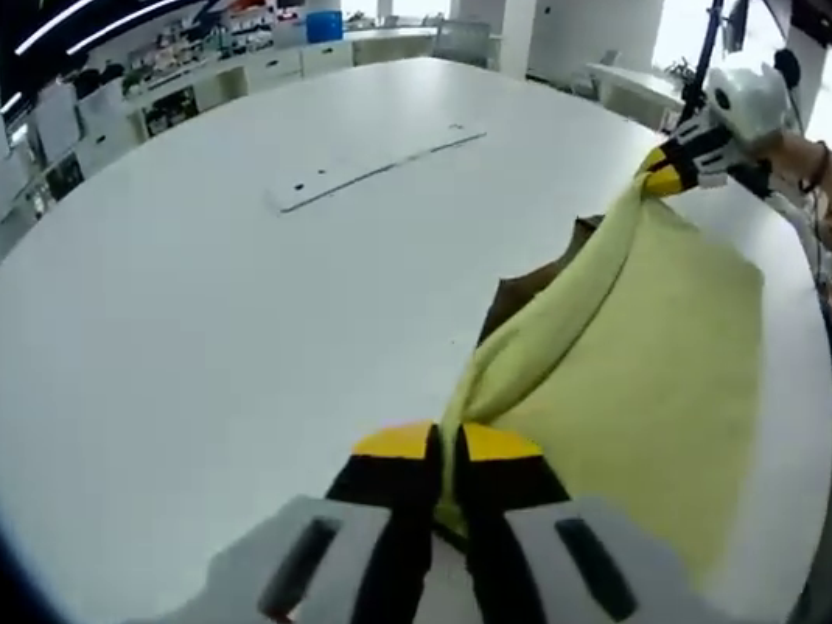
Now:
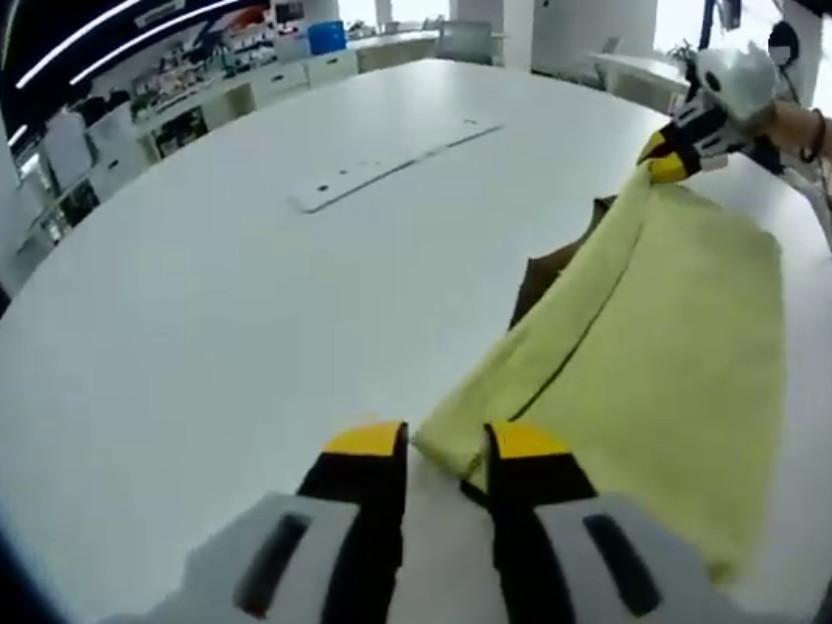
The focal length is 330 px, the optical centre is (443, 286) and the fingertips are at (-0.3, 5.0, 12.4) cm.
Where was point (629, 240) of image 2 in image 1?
[616, 260]
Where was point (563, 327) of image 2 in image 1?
[543, 344]
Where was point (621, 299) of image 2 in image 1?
[604, 320]
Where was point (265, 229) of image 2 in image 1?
[240, 226]
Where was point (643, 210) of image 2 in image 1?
[631, 230]
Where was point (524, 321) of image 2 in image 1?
[496, 338]
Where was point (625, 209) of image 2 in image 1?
[614, 227]
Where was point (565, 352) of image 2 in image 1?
[543, 370]
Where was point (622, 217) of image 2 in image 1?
[610, 235]
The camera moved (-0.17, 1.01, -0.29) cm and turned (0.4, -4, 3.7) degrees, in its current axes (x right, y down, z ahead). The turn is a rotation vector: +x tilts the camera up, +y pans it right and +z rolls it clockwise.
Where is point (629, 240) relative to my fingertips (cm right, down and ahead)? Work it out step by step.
Same point in image 1: (616, 260)
Lens distortion: too large to triangulate
Depth ≈ 22.5 cm
Right of the camera ≈ 14.4 cm
Down from the camera ≈ -3.6 cm
From the fingertips = (right, down, depth) − fingertips = (14.4, -3.6, 22.5) − (-0.3, 5.0, 12.4) = (14.7, -8.6, 10.1) cm
Between the fingers? no
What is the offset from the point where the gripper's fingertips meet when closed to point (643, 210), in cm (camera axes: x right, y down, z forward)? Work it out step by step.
Same point in image 1: (631, 230)
Lens distortion: too large to triangulate
Depth ≈ 25.6 cm
Right of the camera ≈ 18.3 cm
Down from the camera ≈ -6.9 cm
From the fingertips = (right, down, depth) − fingertips = (18.3, -6.9, 25.6) − (-0.3, 5.0, 12.4) = (18.6, -11.9, 13.2) cm
Between the fingers? no
